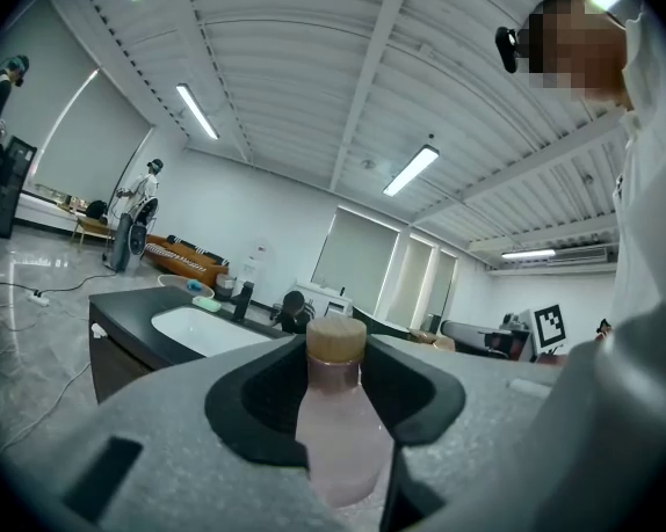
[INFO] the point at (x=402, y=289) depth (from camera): 13.1 feet
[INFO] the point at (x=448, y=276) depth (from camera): 13.8 feet
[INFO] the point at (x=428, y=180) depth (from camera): 7.7 feet
